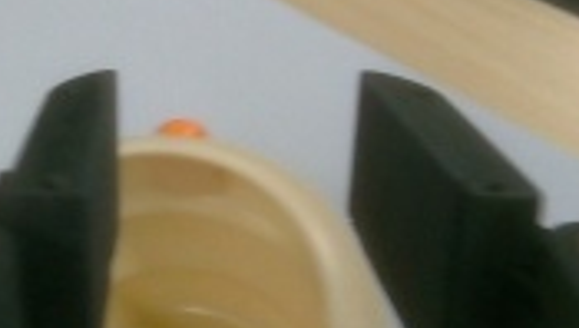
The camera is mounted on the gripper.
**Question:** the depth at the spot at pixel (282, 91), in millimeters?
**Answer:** Its depth is about 316 millimeters.

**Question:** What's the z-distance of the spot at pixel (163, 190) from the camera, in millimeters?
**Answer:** It's about 189 millimeters away.

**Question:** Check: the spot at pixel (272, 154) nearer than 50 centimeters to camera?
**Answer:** Yes.

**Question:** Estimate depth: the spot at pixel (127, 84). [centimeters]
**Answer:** Around 31.4 centimeters.

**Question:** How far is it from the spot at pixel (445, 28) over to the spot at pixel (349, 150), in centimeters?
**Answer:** Roughly 10.8 centimeters.

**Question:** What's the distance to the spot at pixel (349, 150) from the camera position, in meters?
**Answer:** Looks like 0.298 meters.

